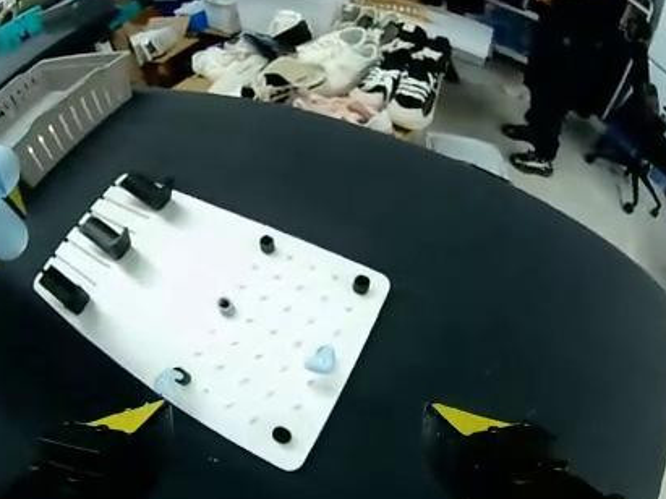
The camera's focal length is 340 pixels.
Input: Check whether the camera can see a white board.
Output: Yes
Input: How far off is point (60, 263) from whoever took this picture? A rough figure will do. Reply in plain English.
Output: That's 0.25 m.
